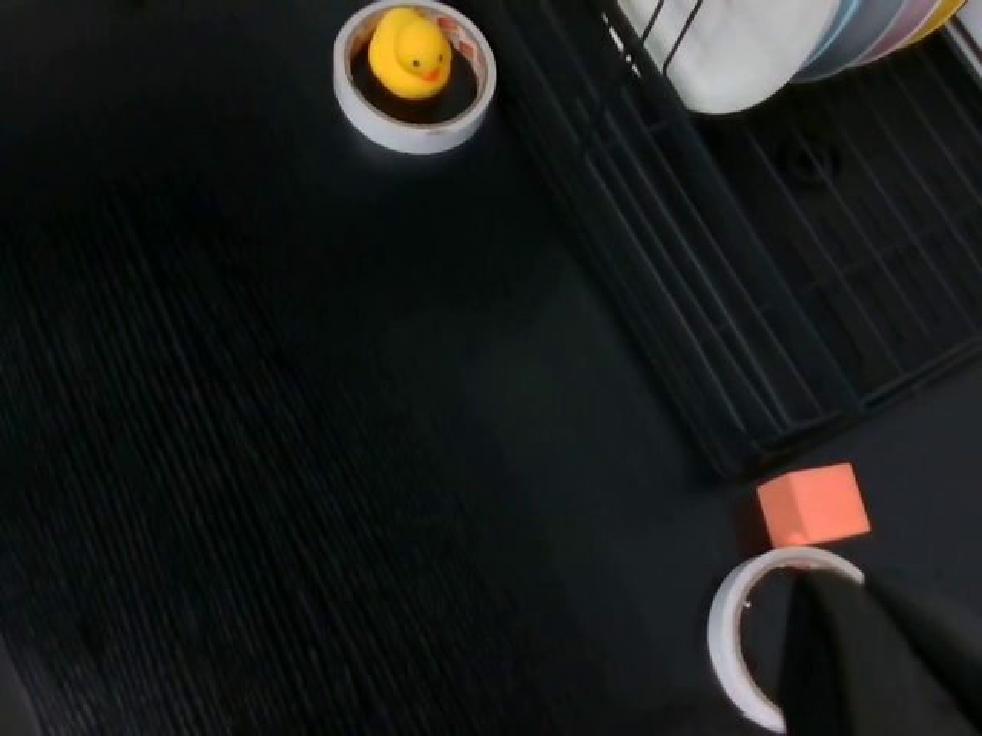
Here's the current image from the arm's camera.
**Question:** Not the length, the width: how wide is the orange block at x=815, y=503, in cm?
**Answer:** 5.3 centimetres or so.

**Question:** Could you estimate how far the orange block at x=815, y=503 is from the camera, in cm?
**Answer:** I'd estimate 48.6 centimetres.

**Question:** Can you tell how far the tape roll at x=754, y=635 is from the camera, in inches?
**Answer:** About 19.4 inches from the camera.

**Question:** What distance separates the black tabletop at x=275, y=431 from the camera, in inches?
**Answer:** It's about 18.8 inches away.

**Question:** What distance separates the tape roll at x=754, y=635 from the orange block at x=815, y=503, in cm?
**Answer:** My estimate is 7.7 centimetres.

